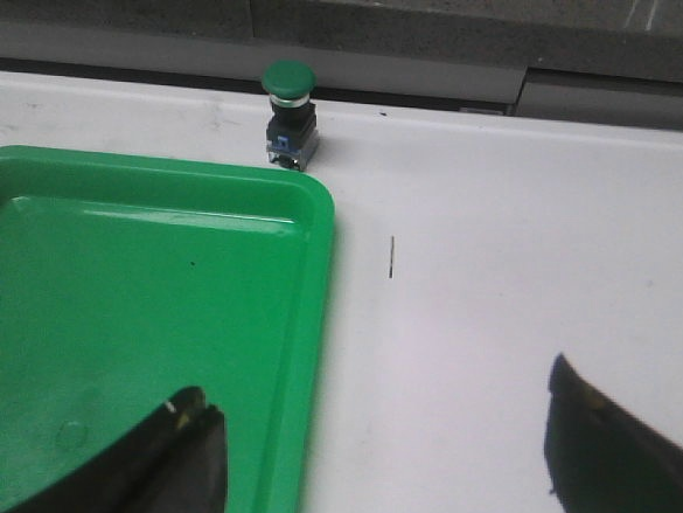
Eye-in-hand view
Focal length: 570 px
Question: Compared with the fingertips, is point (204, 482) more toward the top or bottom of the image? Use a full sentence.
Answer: Point (204, 482) is nearer the bottom of the image than the fingertips.

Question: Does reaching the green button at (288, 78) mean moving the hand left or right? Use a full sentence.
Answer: To line up with the green button at (288, 78), the gripper must shift left.

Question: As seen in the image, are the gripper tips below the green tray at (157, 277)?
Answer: Yes.

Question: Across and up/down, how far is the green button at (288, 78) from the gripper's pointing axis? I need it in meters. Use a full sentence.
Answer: The sideways and vertical offset from the gripper's axis to the green button at (288, 78) is 0.062 m left and 0.052 m up.

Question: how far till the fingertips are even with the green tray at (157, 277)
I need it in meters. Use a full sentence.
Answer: In the gripper's forward direction, the gap from the tips to the green tray at (157, 277) measures 0.260 m.

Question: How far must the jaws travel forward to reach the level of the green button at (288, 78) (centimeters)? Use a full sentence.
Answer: Counting only the direction the gripper points, the green button at (288, 78) is ahead of the jaw tips by 32.6 cm.

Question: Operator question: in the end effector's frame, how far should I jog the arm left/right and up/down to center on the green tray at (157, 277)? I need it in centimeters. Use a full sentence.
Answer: In the end effector's frame, pointing the fingers straight at the green tray at (157, 277) calls for a shift of 14.7 cm left and 7.1 cm down.

